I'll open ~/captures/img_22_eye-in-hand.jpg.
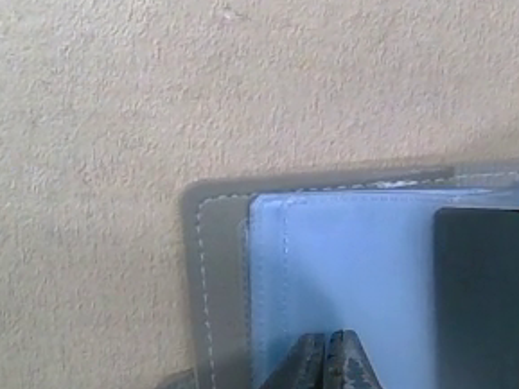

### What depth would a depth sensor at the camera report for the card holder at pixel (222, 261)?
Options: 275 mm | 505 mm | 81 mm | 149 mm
149 mm

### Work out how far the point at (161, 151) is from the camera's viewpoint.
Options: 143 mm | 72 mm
143 mm

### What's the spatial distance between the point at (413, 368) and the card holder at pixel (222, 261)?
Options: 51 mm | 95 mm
51 mm

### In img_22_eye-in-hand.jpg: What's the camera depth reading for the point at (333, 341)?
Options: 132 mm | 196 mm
132 mm

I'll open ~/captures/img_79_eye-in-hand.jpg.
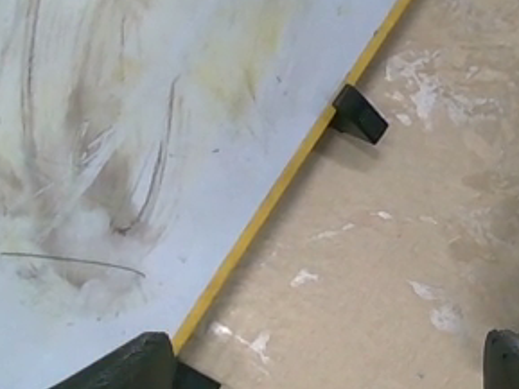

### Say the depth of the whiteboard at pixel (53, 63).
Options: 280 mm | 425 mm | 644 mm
280 mm

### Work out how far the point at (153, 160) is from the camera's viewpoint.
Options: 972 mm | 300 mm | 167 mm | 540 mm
300 mm

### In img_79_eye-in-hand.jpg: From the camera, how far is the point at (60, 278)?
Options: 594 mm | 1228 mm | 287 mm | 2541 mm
287 mm

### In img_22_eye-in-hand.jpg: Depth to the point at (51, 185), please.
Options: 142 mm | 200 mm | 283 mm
142 mm

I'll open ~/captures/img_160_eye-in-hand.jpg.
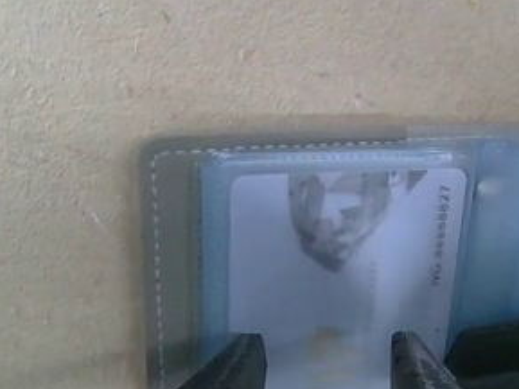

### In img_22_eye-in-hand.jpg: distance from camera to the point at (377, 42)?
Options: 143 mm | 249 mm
143 mm

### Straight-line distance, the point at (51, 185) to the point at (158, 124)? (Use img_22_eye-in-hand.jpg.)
24 mm

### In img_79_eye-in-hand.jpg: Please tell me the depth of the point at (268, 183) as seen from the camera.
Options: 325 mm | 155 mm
325 mm

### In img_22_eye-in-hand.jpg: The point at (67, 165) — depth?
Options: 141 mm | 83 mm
141 mm

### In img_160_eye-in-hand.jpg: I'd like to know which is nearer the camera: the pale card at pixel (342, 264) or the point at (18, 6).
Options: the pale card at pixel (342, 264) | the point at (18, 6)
the point at (18, 6)

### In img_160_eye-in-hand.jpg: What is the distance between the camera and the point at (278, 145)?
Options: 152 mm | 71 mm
152 mm

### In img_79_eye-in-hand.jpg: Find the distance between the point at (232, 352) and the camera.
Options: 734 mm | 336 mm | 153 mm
336 mm

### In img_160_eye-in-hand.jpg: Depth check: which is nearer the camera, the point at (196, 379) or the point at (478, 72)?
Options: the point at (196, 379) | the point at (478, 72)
the point at (196, 379)

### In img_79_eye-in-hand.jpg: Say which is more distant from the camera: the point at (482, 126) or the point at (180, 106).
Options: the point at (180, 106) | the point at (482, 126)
the point at (482, 126)

